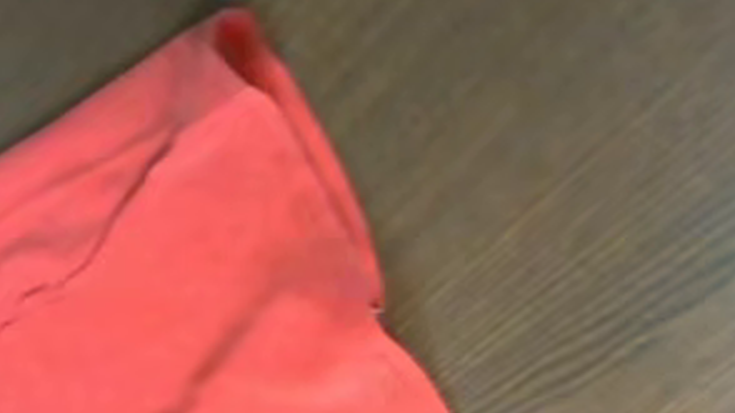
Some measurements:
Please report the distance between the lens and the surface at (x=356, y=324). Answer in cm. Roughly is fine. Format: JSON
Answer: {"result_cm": 31}
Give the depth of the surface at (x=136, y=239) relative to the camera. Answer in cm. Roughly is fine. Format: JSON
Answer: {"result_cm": 33}
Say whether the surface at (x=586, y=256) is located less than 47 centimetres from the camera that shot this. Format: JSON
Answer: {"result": true}
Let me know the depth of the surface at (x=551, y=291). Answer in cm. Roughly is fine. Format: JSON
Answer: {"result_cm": 28}
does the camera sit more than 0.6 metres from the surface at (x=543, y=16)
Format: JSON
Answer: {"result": false}
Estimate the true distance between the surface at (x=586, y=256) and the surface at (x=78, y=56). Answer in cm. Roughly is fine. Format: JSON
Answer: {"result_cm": 21}
